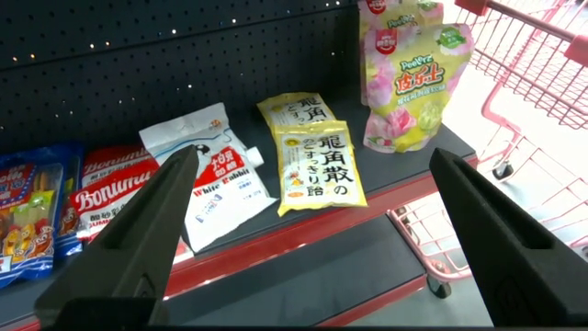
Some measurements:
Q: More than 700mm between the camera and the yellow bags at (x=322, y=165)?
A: no
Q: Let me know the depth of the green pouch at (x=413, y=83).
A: approx. 46.2cm
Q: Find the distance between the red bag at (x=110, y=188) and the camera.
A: approx. 41.9cm
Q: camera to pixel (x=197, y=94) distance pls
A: approx. 55.3cm
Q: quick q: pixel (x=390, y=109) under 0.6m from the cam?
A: yes
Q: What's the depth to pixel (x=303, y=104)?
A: approx. 59.4cm
